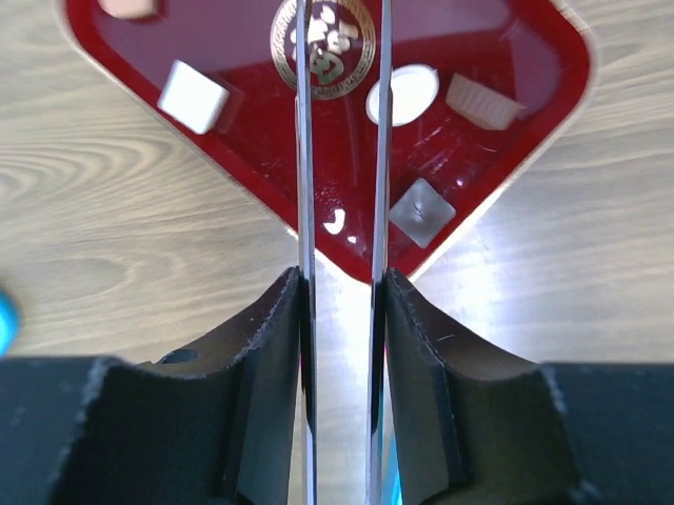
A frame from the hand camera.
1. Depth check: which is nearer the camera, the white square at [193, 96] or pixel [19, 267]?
The white square at [193, 96]
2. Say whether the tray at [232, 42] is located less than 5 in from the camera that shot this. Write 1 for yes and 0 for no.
0
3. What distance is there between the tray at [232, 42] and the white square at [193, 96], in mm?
38 mm
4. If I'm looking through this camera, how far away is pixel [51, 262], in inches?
10.9 in
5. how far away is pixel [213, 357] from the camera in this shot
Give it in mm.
75 mm
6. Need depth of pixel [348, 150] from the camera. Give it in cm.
23.8 cm
